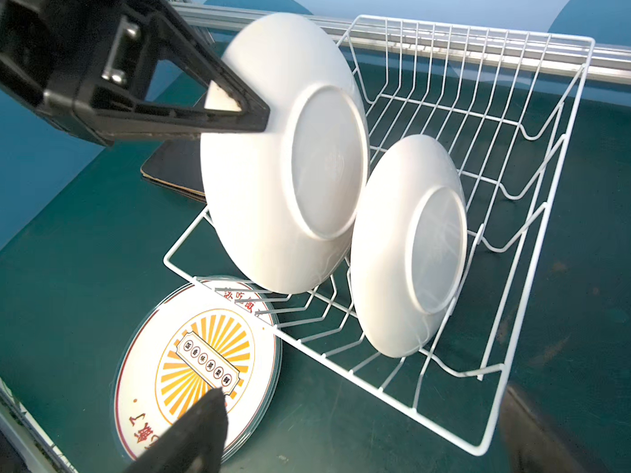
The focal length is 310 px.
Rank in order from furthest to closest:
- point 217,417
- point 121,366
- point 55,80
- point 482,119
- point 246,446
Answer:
1. point 482,119
2. point 121,366
3. point 246,446
4. point 55,80
5. point 217,417

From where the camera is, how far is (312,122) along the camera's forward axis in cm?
19.4

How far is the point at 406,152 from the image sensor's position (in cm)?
24.1

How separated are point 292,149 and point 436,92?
1.388 ft

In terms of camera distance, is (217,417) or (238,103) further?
(238,103)

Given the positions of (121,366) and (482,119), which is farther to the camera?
(482,119)

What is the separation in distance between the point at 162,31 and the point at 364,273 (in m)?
0.17

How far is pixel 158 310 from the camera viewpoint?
1.422 feet

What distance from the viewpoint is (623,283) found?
29.6 cm

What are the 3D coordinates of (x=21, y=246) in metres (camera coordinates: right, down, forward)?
(-0.514, 0.016, 0.621)

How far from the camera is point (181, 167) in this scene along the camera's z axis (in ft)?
1.75

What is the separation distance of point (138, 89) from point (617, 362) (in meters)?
0.44

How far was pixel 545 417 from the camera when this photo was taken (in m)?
0.07

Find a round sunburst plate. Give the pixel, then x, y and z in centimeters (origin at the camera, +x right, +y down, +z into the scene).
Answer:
(277, 167), at (-2.1, -4.0, 18.8)

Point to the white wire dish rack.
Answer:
[531, 261]

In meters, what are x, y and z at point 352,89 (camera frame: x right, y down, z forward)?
(0.028, -0.101, 0.218)

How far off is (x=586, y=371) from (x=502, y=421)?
29.3 cm

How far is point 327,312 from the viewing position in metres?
0.38

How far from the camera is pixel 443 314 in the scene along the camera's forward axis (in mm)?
277
